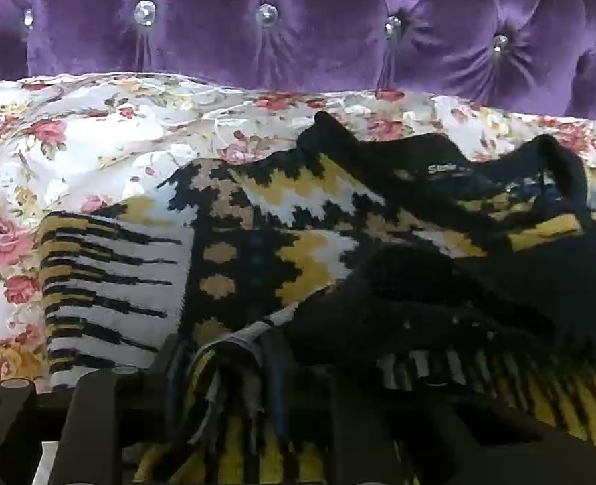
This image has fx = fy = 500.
Question: Is the small knit sweater at (297, 243) less than 7.9 cm out from the lens?
Answer: No.

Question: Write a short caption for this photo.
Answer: A gripper reaches over a black, yellow and white knit sweater on a bed with a purple tufted headboard.

Question: What's the camera depth reading for the spot at pixel (134, 328)?
Answer: Around 14.3 cm.

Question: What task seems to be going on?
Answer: Handling or folding a garment

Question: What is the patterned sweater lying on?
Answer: The sweater is lying on a white floral fabric.

